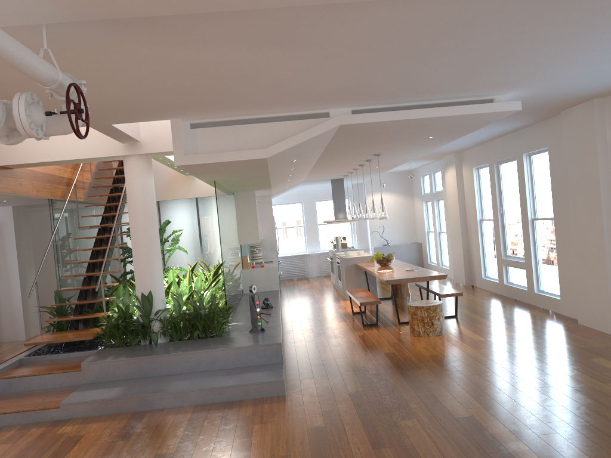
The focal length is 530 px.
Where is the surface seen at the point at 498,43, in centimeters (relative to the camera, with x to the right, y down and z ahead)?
(130, -125, 356)

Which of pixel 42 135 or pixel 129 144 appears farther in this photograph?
pixel 129 144

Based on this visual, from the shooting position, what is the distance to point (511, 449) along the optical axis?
3.50 m

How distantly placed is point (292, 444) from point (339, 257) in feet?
23.2

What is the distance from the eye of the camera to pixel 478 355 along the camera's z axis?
5742mm

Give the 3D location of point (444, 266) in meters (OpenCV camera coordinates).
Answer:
(3.32, 0.90, 12.61)

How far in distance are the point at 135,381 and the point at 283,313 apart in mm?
4239

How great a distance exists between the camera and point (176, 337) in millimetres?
6178

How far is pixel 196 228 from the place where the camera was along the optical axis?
10.5 meters

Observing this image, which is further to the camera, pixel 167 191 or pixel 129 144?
pixel 167 191

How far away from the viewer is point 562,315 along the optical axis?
731 cm

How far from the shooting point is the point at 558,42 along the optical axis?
367cm

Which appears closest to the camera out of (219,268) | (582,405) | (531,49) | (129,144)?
(531,49)

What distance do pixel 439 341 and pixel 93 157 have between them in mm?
4658

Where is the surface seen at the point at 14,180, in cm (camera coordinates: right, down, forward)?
(-348, -58, 634)

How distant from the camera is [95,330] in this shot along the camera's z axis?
6.47 meters

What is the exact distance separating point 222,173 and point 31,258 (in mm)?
5511

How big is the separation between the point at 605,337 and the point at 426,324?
6.60ft

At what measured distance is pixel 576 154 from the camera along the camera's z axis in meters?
6.44

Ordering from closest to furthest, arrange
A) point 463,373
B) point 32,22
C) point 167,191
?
point 32,22, point 463,373, point 167,191

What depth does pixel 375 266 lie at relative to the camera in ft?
30.4

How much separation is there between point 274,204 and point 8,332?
25.3 ft

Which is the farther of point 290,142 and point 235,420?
point 290,142
